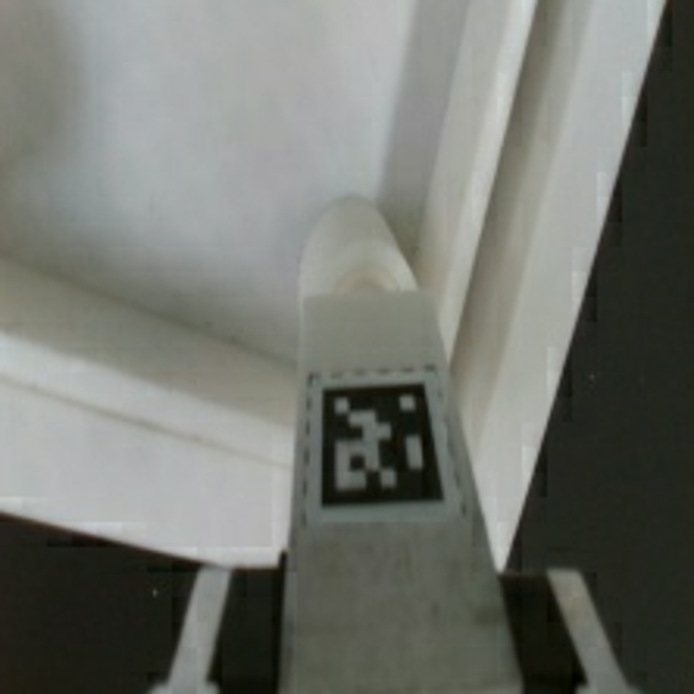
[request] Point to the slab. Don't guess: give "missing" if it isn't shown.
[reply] (x=186, y=186)
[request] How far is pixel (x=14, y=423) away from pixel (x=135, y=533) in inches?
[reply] 1.3
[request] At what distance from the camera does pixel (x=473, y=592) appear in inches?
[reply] 2.5
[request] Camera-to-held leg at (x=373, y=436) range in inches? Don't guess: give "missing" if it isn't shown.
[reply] 3.4
